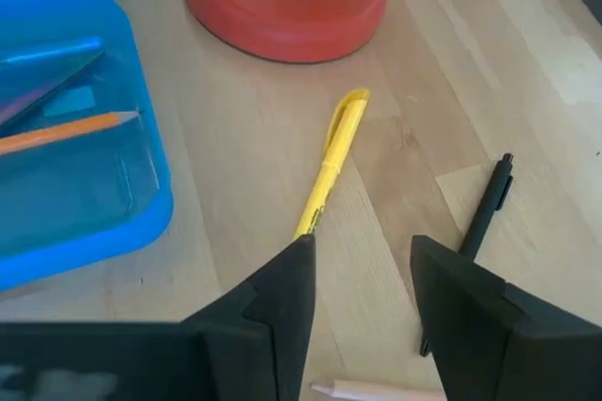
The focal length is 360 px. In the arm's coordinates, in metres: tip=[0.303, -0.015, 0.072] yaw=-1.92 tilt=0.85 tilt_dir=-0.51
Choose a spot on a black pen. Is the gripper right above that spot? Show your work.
Black pen: pixel (499, 183)
Going straight down, the gripper lands at: (318, 311)
Offset right in the image ≈ 0.114 m
Offset up in the image ≈ 0.082 m
Image right, in the arm's axes = (cos(yaw), sin(yaw)) = (cos(-1.92), sin(-1.92)) = (-0.342, -0.940)
Image up, in the arm's axes = (-sin(yaw), cos(yaw)) = (0.940, -0.342)
Move = offset right × image right + offset up × image up = 0.114 × (-0.342, -0.940) + 0.082 × (0.940, -0.342) = (0.038, -0.135) m
New position = tip + move = (0.303, -0.015) + (0.038, -0.135) = (0.341, -0.150) m
Length of the move = √(0.038² + (-0.135)²) = 0.140 m
Lined up (within 0.02 m)? 0.140 ≥ 0.02, so no
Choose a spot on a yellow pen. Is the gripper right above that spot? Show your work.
Yellow pen: pixel (348, 113)
Going straight down, the gripper lands at: (318, 311)
Offset right in the image ≈ 0.015 m
Offset up in the image ≈ 0.117 m
Image right, in the arm's axes = (cos(yaw), sin(yaw)) = (cos(-1.92), sin(-1.92)) = (-0.342, -0.940)
Image up, in the arm's axes = (-sin(yaw), cos(yaw)) = (0.940, -0.342)
Move = offset right × image right + offset up × image up = 0.015 × (-0.342, -0.940) + 0.117 × (0.940, -0.342) = (0.105, -0.054) m
New position = tip + move = (0.303, -0.015) + (0.105, -0.054) = (0.408, -0.069) m
Length of the move = √(0.105² + (-0.054)²) = 0.118 m
Lined up (within 0.02 m)? 0.118 ≥ 0.02, so no
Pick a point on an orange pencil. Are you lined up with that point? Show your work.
Orange pencil: pixel (29, 139)
Going straight down, the gripper lands at: (318, 311)
Offset right in the image ≈ -0.144 m
Offset up in the image ≈ 0.070 m
Image right, in the arm's axes = (cos(yaw), sin(yaw)) = (cos(-1.92), sin(-1.92)) = (-0.342, -0.940)
Image up, in the arm's axes = (-sin(yaw), cos(yaw)) = (0.940, -0.342)
Move = offset right × image right + offset up × image up = -0.144 × (-0.342, -0.940) + 0.070 × (0.940, -0.342) = (0.115, 0.111) m
New position = tip + move = (0.303, -0.015) + (0.115, 0.111) = (0.418, 0.096) m
Length of the move = √(0.115² + 0.111²) = 0.160 m
Lined up (within 0.02 m)? 0.160 ≥ 0.02, so no
